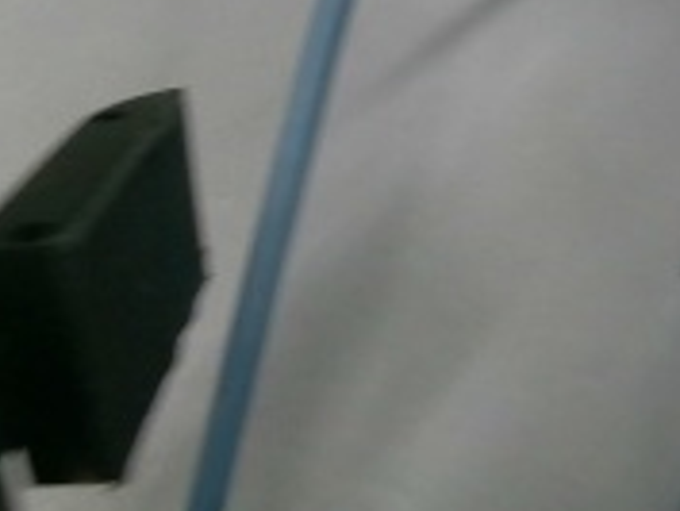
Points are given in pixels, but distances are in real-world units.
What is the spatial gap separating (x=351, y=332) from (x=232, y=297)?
0.020 meters

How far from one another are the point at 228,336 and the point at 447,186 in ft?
0.140

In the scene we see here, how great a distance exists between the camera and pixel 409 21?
0.145 m

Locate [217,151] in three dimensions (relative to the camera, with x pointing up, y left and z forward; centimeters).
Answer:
(1.7, 2.0, 14.1)

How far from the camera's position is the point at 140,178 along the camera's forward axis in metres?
0.087

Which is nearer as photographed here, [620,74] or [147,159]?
[147,159]

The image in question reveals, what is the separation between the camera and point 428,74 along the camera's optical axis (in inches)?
5.60

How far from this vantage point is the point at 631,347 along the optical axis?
0.417 feet

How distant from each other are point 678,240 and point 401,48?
0.057 m

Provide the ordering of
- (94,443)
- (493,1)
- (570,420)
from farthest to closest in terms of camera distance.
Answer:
(493,1), (570,420), (94,443)

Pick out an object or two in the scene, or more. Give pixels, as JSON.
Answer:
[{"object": "hanger wire", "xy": [305, 155]}]

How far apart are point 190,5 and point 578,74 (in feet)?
0.229

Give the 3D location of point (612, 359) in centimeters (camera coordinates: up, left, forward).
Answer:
(-1.6, -4.2, 12.7)

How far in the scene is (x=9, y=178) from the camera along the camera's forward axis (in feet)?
0.467

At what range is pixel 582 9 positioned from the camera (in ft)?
0.471

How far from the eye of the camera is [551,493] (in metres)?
0.122

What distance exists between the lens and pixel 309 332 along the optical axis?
131 millimetres

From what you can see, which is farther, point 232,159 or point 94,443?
point 232,159
